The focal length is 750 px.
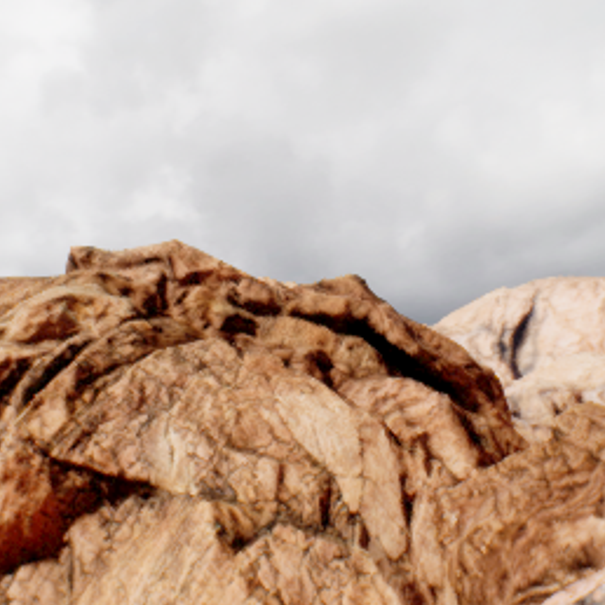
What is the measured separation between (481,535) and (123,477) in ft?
41.5

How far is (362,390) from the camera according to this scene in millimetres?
34941

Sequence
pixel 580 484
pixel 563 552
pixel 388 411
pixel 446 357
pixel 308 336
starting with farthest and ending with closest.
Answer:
pixel 446 357
pixel 308 336
pixel 388 411
pixel 580 484
pixel 563 552

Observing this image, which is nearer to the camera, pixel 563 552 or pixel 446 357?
pixel 563 552

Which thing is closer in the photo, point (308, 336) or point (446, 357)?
point (308, 336)

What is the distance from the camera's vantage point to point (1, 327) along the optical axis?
101 ft

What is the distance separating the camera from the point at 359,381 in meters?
36.2

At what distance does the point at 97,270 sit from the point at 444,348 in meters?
21.6

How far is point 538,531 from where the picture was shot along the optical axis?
83.7ft

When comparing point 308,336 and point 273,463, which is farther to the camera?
point 308,336

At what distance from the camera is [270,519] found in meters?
26.9

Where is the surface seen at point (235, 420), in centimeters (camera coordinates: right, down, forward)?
(-251, 429, 2953)

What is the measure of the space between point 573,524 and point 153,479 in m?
14.0

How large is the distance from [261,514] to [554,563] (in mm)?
9479

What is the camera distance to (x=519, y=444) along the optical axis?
4122cm

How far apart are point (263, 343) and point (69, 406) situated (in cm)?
1052

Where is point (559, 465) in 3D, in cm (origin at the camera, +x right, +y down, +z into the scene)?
(949, 583, 2903)

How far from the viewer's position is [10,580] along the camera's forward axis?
87.4ft

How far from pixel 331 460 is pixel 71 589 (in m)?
9.80

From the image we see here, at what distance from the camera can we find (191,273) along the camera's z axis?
123 ft

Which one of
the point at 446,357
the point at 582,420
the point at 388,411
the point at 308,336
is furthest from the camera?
the point at 446,357

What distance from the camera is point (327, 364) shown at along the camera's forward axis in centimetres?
3636

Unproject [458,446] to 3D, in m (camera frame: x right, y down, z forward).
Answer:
(6.72, 5.99, 33.73)
